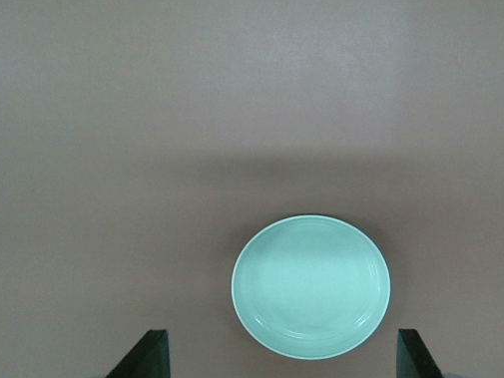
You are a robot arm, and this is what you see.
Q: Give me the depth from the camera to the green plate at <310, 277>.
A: 50.3 cm.
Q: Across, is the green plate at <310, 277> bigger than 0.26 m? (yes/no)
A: No.
